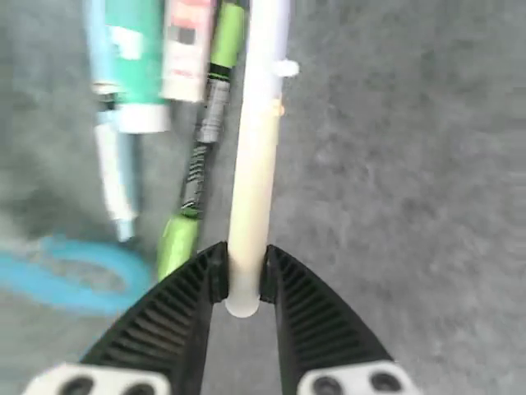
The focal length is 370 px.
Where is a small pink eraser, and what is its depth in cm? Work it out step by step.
Position in the image: (186, 45)
Endpoints: (164, 48), (209, 51)
Apparent size = √((209 − 164)² + (51 − 48)²) = 45 px
Real size ≈ 1.9 cm
Depth = focal length × real size ÷ apparent size = 370 × 1.9 ÷ 45 = 15.6 cm
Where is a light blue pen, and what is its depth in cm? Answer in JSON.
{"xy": [112, 156], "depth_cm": 17.9}
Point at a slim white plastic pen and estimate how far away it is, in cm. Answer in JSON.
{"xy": [260, 123], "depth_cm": 12.3}
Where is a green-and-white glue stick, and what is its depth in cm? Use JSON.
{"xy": [136, 58], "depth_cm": 15.8}
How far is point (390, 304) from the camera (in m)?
0.209
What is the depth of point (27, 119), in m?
0.174
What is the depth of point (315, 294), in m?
0.106
